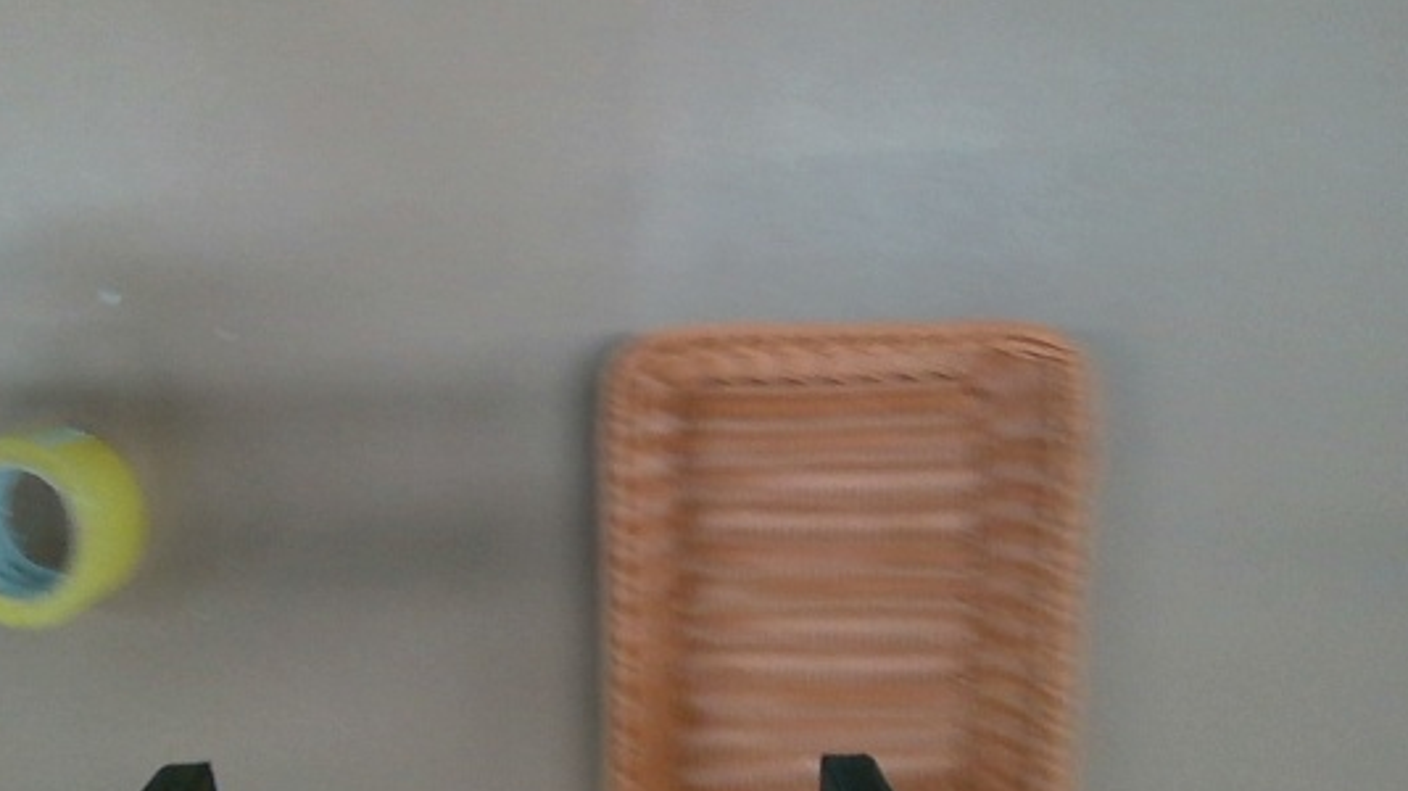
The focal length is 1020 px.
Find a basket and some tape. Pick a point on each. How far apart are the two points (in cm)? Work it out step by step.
Basket: at (842, 507), depth ≈ 58.2 cm
Tape: at (35, 531), depth ≈ 61.1 cm
Gap across the image ≈ 47.8 cm
Depth gap = 61.1 − 58.2 = 2.9 cm
Total distance = √(gap across the image² + depth gap²) = √(47.8² + 2.9²) = 47.9 cm
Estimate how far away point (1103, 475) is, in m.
0.574
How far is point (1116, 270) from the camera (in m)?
0.558
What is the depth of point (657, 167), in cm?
56.7
